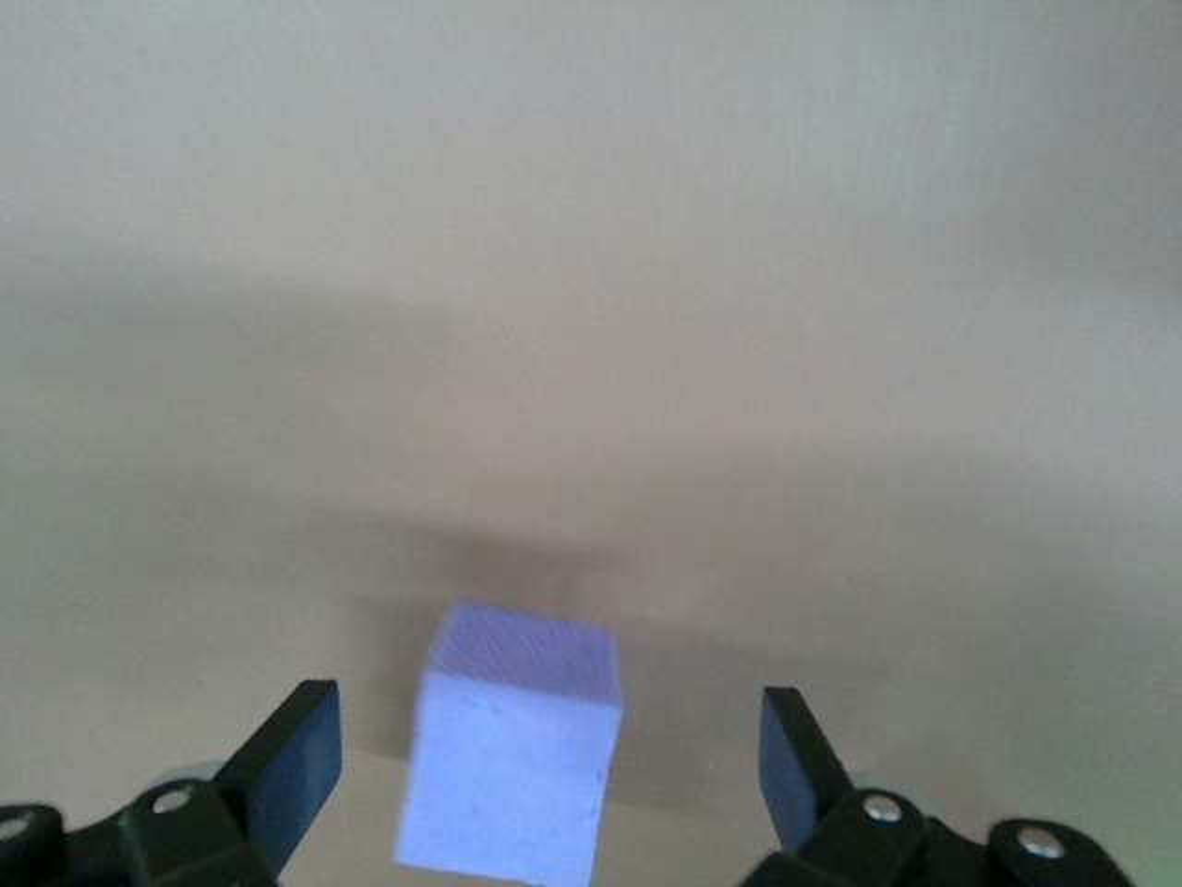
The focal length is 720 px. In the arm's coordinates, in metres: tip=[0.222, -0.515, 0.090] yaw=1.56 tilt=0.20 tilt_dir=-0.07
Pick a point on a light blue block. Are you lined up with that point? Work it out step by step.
Light blue block: at (519, 712)
Spot straight below the gripper: (571, 547)
Gap right in the picture ≈ -0.010 m
Gap up in the picture ≈ -0.012 m
Picture right, in the arm's axes = (cos(yaw), sin(yaw)) = (cos(1.56), sin(1.56)) = (0.011, 1.000)
Picture up, in the arm's axes = (-sin(yaw), cos(yaw)) = (-1.000, 0.011)
Move = gap right * picture right + gap up * picture up = -0.010 * (0.011, 1.000) + (-0.012) * (-1.000, 0.011) = (0.012, -0.010) m
Target = tip + move = (0.222, -0.515) + (0.012, -0.010) = (0.234, -0.525) m
Distance to move = sqrt(0.012^2 + (-0.010)^2) = 0.016 m
Lined up (within 0.02 m)? 0.016 < 0.02, so yes
